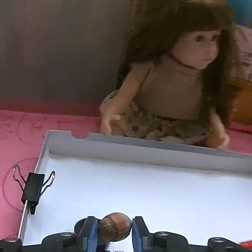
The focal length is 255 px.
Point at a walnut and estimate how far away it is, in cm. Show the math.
Location: (114, 227)
Endpoints: (115, 212), (115, 241)
Size in pixels = 241 - 212 = 29 px
Actual size ≈ 1.8 cm
Depth = focal length · actual size / size in pixels = 255 · 1.8 / 29 = 15.8 cm
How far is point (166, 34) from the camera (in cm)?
26.8
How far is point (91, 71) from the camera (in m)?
0.37
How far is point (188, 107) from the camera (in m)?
0.34
